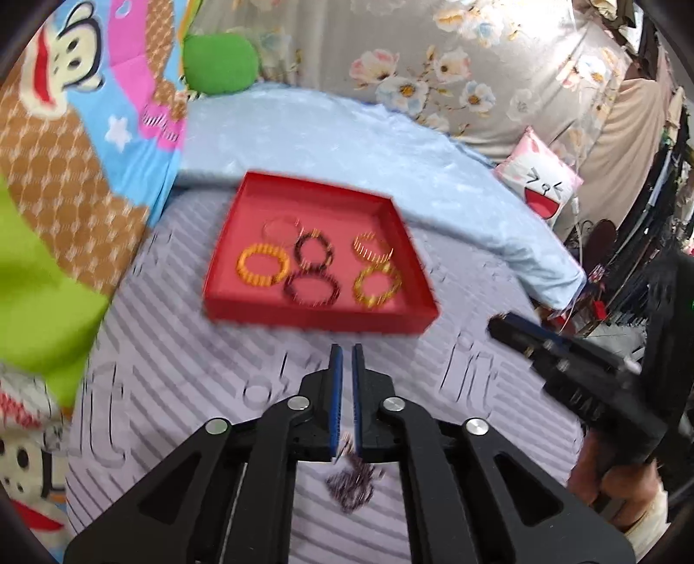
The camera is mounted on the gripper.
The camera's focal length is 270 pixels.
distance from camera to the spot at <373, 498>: 6.8 in
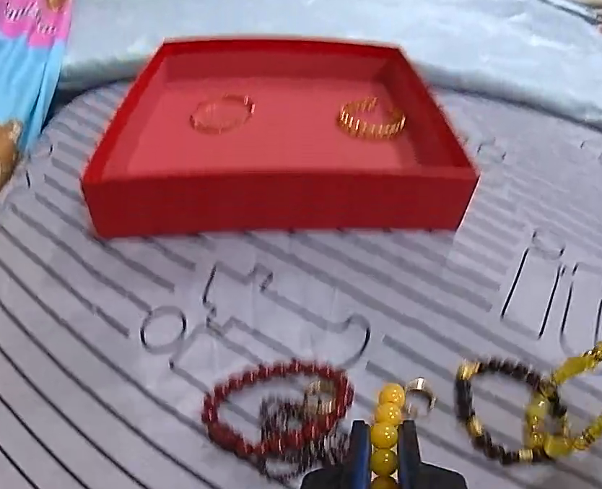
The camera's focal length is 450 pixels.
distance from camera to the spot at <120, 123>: 11.8 in
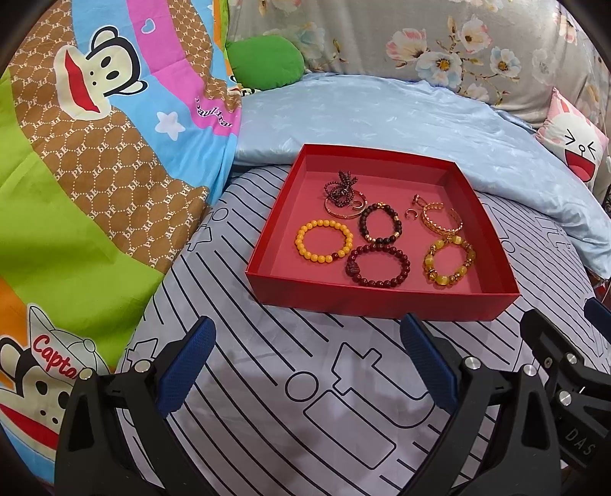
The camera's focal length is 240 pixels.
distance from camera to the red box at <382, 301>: 6.7 in
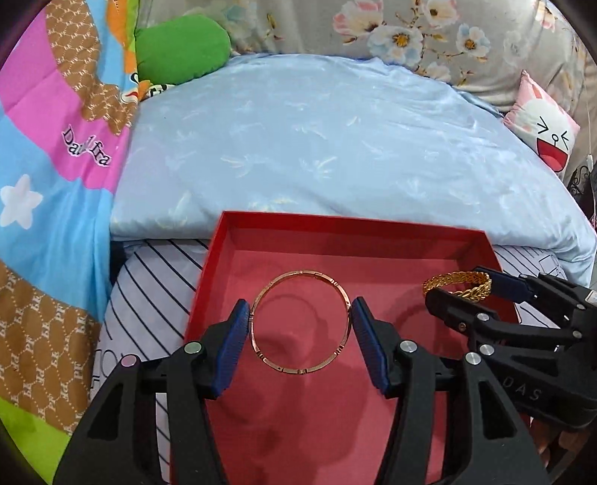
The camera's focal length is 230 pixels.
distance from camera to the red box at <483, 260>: 6.2 in
